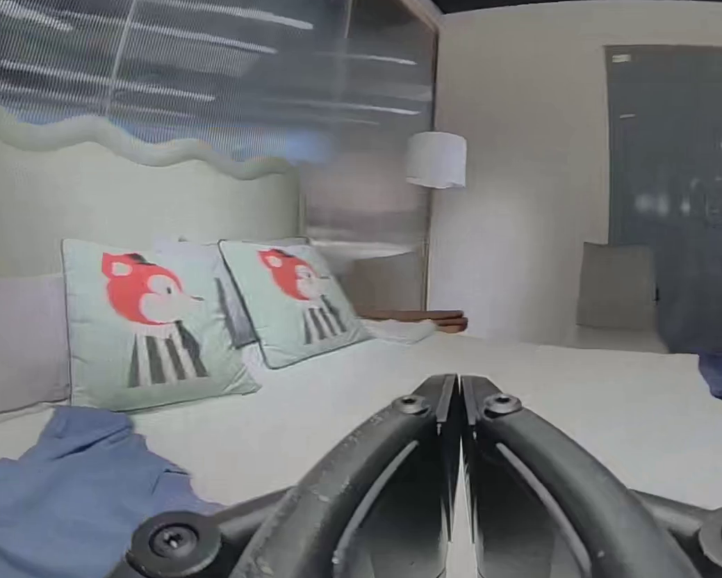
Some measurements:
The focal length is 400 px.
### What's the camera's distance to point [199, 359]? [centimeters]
Around 81.6 centimeters.

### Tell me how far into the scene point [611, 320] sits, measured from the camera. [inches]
62.0 inches or so.

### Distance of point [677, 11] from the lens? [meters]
Around 1.713 meters.

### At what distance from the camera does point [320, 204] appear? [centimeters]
Maybe 197.7 centimeters.

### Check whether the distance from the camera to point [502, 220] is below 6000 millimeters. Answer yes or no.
Yes

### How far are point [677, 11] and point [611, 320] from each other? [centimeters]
approx 246.4 centimeters

